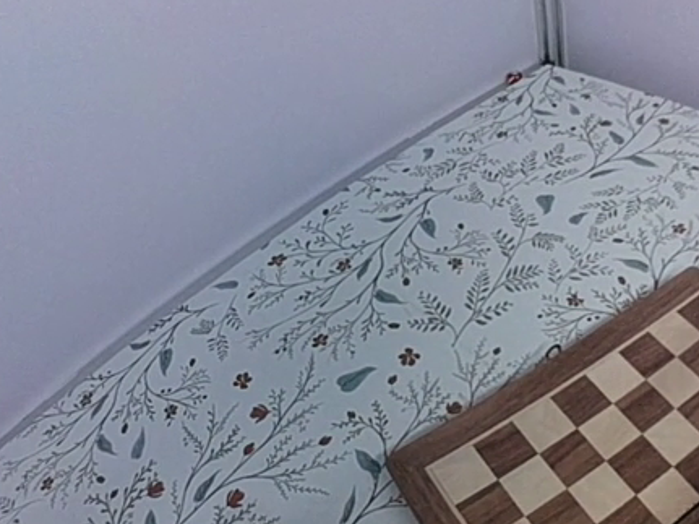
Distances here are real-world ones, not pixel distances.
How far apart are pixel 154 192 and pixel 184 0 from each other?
0.610 ft

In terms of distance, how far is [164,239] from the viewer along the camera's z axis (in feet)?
1.810

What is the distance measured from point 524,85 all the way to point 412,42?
0.583 feet

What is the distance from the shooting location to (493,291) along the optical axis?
45.2cm

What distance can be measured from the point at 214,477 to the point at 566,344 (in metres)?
0.287

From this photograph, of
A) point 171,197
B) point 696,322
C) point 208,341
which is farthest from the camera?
point 171,197

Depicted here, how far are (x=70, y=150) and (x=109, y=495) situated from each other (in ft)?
0.985

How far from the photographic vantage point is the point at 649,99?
616 millimetres

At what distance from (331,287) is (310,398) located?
0.118 meters

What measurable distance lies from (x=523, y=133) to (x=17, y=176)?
0.536 m

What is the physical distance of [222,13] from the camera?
489 mm

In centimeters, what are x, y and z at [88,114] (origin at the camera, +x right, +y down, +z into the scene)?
(-23.7, -13.4, 45.4)

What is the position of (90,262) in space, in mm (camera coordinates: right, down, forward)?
(-257, -3, 509)

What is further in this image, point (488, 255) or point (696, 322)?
point (488, 255)

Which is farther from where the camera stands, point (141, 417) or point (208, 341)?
point (208, 341)

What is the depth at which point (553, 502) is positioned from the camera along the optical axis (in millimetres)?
285

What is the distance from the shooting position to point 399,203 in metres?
0.576

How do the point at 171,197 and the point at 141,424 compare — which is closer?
the point at 141,424

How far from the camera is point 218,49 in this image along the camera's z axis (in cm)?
50.3

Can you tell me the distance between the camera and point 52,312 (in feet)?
1.645

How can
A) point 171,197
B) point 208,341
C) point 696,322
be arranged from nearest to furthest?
point 696,322 < point 208,341 < point 171,197

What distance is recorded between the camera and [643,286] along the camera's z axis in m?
0.410

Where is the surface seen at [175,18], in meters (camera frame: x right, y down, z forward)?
(-0.163, -0.224, 0.464)
